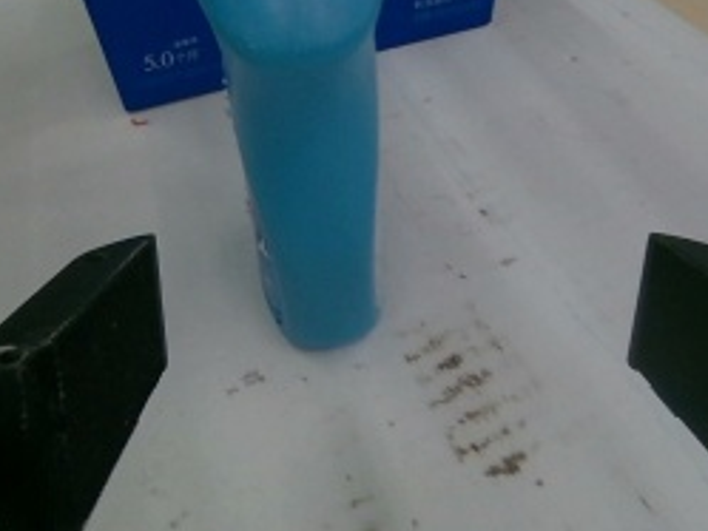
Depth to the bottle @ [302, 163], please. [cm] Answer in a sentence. In camera coordinates, the bottle @ [302, 163] has a depth of 17.7 centimeters.
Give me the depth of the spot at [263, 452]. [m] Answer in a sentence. The depth of the spot at [263, 452] is 0.233 meters.
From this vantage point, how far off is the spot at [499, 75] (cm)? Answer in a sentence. From the lens, the spot at [499, 75] is about 37.5 centimeters away.
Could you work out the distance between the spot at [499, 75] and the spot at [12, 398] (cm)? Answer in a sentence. distance from the spot at [499, 75] to the spot at [12, 398] is roughly 36.0 centimeters
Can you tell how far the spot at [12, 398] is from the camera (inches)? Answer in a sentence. Looking through the camera, the spot at [12, 398] is about 2.5 inches away.
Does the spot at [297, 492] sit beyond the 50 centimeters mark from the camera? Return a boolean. false
